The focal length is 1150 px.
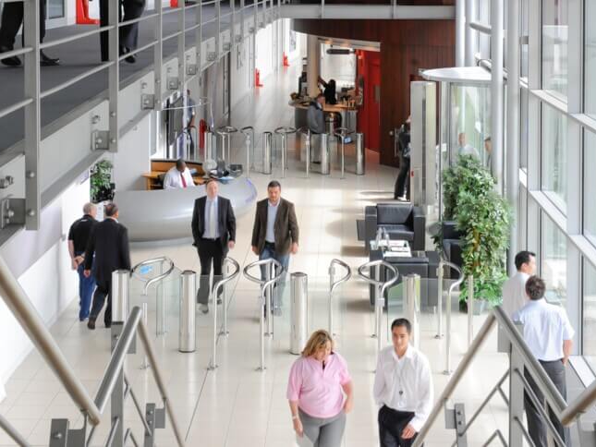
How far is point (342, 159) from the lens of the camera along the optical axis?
21541mm

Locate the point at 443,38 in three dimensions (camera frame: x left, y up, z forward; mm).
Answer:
(-2627, 3355, 20870)

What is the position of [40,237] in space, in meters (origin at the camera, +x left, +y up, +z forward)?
(2.46, -0.14, 11.04)

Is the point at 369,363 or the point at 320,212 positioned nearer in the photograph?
the point at 369,363

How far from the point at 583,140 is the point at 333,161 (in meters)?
13.5

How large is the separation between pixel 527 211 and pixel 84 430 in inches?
401

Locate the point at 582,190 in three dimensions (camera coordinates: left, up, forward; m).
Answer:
(-2.43, 0.28, 9.82)

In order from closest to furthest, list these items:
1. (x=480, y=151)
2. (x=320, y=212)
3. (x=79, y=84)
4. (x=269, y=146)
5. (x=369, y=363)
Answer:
(x=79, y=84), (x=369, y=363), (x=480, y=151), (x=320, y=212), (x=269, y=146)

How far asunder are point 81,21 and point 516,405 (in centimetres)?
1314

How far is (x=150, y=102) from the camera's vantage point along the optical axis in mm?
6777

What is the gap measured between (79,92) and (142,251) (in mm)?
9250

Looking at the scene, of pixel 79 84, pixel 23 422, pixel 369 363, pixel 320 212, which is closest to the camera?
pixel 79 84

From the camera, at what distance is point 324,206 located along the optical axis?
1843 cm

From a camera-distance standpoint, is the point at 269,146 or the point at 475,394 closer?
the point at 475,394

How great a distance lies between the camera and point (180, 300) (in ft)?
34.9

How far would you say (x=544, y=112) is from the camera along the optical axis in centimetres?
1185

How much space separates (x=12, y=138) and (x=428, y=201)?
13231mm

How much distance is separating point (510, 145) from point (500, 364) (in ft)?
10.9

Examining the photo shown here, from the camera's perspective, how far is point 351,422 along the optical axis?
8895mm

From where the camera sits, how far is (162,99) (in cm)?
694

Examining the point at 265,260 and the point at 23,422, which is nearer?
the point at 23,422

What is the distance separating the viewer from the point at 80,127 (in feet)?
15.3

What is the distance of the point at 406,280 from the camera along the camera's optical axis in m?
10.3
